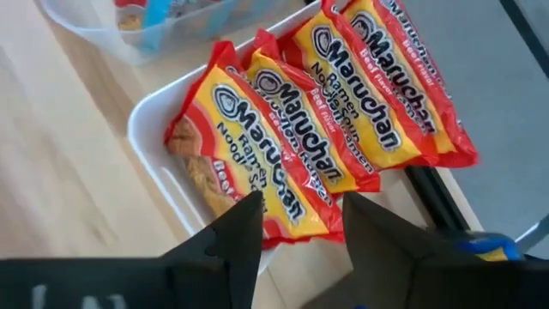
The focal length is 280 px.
Input: Which side edge of the image is the white bin at x=157, y=108 not close to, left or right?
A. left
B. right
Output: B
Input: Compared with the right side of the image, does the left side show more or less of the white bin at x=157, y=108?
A. less
B. more
Output: B
